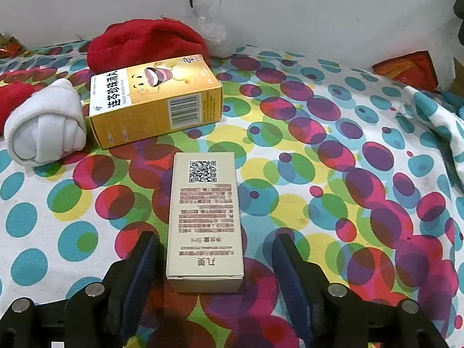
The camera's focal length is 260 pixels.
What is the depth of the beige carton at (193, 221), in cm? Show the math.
Actual size ≈ 2.8 cm
Edge pixels: (168, 221), (240, 223)
Size in pixels = sqrt((240 - 168)^2 + (223 - 221)^2) = 72 px
Depth = focal length * actual size / size in pixels = 260 * 2.8 / 72 = 10.1 cm
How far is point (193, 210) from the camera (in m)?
0.104
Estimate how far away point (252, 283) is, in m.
0.113
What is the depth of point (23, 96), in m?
0.173
